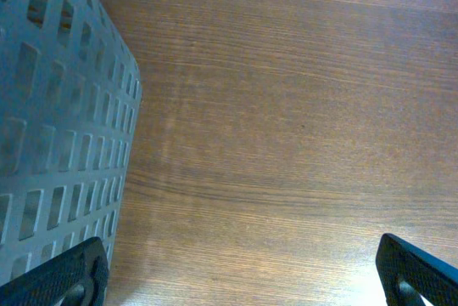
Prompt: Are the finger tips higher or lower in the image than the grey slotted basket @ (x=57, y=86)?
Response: In the image, the finger tips appear lower than the grey slotted basket @ (x=57, y=86).

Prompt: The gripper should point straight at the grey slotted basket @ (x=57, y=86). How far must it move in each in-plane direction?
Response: Correction is 12.1 cm left and 3.3 cm up.

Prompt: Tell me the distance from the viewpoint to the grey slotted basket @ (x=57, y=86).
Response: About 17.7 cm.

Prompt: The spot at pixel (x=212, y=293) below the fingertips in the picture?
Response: Yes.

